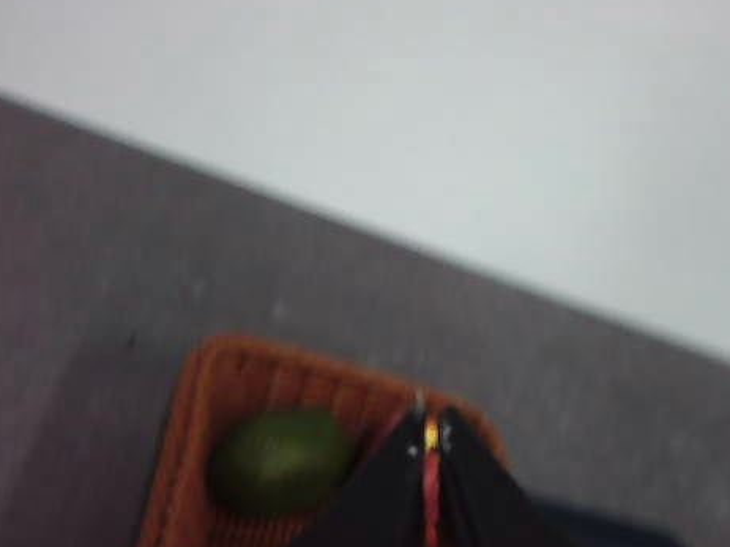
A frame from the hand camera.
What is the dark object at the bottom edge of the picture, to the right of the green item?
The robot's gripper

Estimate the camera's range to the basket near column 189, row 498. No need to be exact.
34 centimeters or so.

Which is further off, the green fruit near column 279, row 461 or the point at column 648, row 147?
I think the point at column 648, row 147.

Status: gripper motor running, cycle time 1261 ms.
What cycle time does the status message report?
1261 ms

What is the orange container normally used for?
Holding or carrying items

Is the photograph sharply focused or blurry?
Blurry

